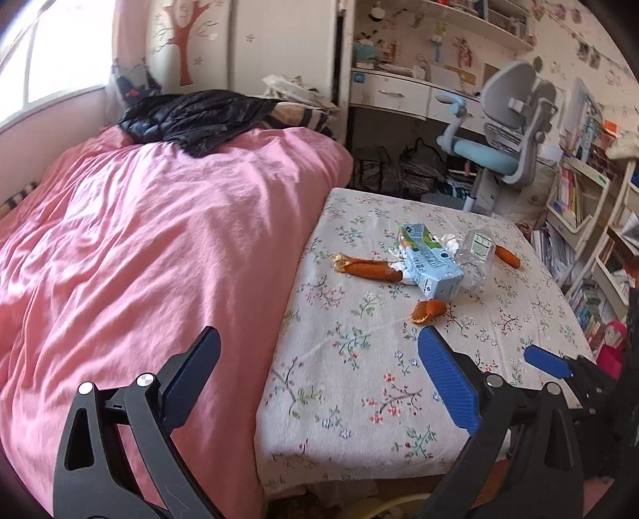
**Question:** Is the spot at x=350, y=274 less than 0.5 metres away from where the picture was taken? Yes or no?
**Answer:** yes

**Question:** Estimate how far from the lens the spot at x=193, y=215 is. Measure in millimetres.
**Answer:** Looks like 281 millimetres.

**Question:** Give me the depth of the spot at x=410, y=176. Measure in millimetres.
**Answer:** Approximately 1498 millimetres.

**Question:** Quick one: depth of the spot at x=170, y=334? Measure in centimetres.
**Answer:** 17.9 centimetres from the camera.

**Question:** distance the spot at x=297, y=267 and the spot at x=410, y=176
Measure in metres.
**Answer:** About 1.450 metres.

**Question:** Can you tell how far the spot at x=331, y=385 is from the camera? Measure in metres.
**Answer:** 0.201 metres or so.

